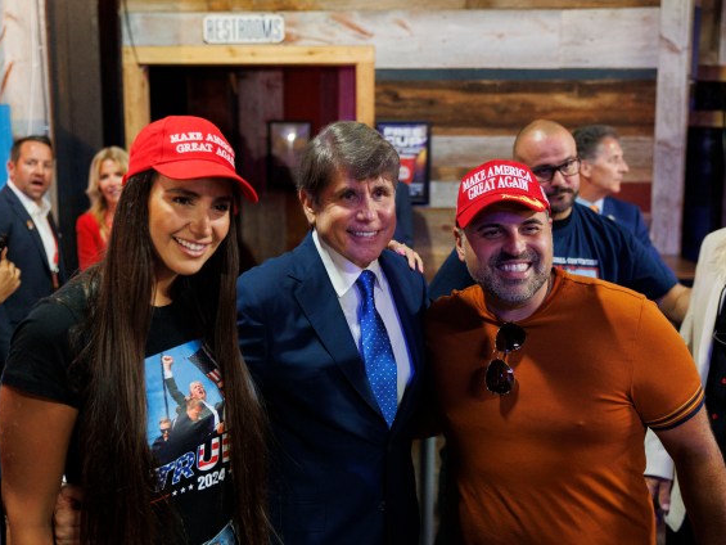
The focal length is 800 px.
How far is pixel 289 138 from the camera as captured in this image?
6.94 meters

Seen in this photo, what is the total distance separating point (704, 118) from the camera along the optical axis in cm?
510

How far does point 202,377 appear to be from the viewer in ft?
4.99

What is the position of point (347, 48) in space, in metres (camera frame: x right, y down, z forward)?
(-0.10, -1.40, 5.00)

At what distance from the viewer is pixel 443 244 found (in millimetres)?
5183

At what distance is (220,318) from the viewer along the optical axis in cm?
159

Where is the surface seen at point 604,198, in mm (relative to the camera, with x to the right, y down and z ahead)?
(1302, -398, 4315)

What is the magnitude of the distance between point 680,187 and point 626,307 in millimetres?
3672

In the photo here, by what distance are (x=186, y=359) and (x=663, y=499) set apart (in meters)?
1.59

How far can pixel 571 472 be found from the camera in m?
1.65

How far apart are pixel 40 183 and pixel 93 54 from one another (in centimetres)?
131

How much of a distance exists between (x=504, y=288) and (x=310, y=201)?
0.52 metres

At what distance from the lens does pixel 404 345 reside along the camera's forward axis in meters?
1.93

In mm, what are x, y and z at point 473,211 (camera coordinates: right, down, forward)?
(244, -135, 1767)

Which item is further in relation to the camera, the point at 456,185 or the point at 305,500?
the point at 456,185

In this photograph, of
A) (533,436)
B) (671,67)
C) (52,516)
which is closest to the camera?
(52,516)

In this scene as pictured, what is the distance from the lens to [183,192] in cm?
145

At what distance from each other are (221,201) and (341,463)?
67 cm

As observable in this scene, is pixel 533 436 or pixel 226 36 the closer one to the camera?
pixel 533 436

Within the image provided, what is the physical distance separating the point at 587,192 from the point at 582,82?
112 centimetres

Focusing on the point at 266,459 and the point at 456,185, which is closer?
the point at 266,459

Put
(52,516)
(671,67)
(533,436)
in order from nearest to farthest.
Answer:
(52,516)
(533,436)
(671,67)

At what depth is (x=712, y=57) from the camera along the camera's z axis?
5.14m
